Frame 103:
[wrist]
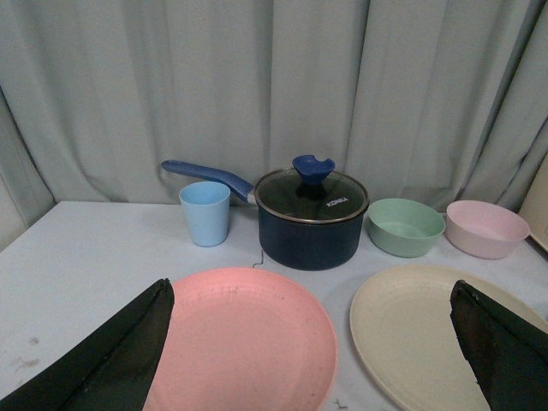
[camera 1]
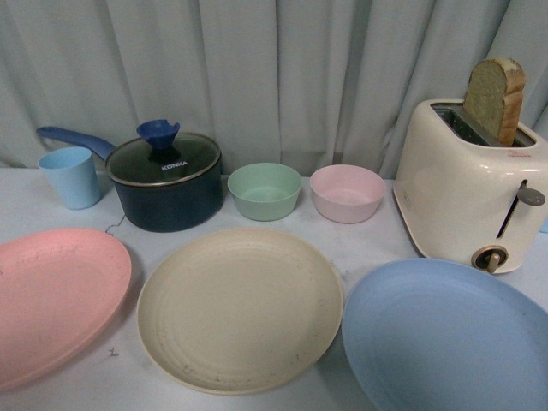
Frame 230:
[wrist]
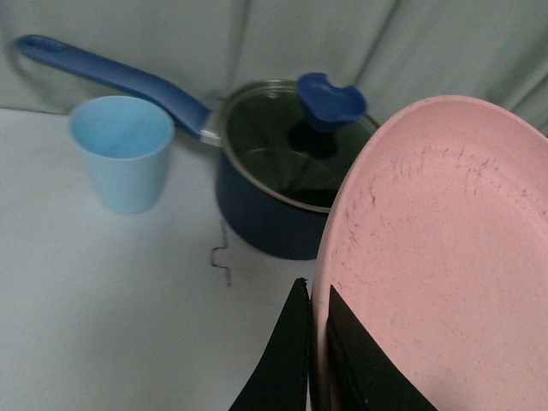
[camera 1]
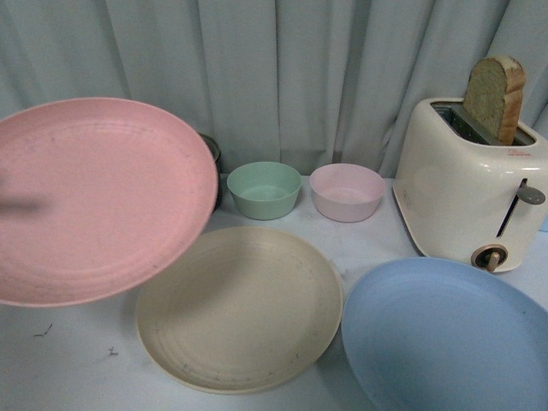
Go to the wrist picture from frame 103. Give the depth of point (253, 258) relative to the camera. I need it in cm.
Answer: The camera is 53 cm from point (253, 258).
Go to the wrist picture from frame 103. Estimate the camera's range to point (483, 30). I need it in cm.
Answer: Approximately 47 cm.
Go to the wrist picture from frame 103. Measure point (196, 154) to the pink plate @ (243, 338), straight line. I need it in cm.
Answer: Around 32 cm, point to point.
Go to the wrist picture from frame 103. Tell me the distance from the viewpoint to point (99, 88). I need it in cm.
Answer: That's 50 cm.
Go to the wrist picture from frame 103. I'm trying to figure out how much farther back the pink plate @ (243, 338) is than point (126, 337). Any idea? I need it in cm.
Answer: Around 32 cm deeper.
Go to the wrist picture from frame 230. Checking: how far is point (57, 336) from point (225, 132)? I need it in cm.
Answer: About 20 cm apart.
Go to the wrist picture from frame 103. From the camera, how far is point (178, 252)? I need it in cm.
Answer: Close to 53 cm.
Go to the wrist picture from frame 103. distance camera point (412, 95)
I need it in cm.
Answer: That's 50 cm.
